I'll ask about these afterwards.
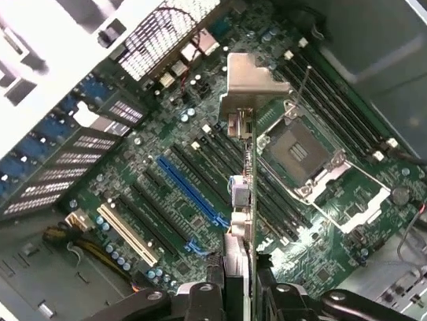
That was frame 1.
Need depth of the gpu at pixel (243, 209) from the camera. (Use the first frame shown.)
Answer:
Around 153 millimeters.
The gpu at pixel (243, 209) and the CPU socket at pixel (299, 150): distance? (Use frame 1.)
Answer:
Close to 205 millimeters.
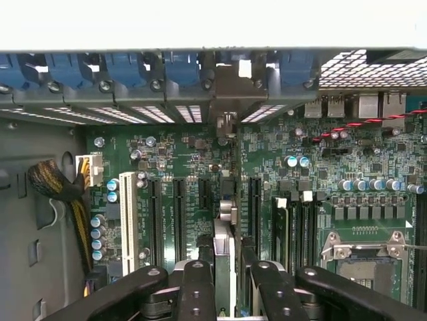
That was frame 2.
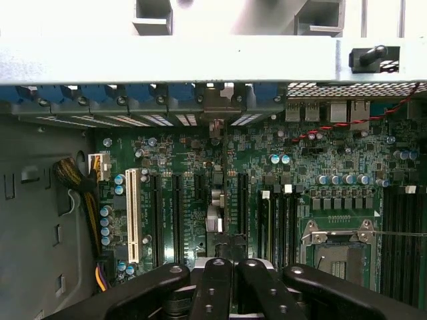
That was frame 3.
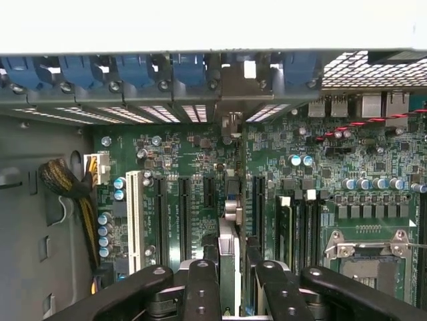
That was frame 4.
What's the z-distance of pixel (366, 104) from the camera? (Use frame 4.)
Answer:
Looks like 189 millimeters.
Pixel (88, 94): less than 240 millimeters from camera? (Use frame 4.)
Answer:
yep
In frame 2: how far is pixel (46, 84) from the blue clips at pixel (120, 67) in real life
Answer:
My estimate is 35 millimeters.
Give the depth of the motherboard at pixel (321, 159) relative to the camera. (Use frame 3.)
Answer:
About 251 millimeters from the camera.
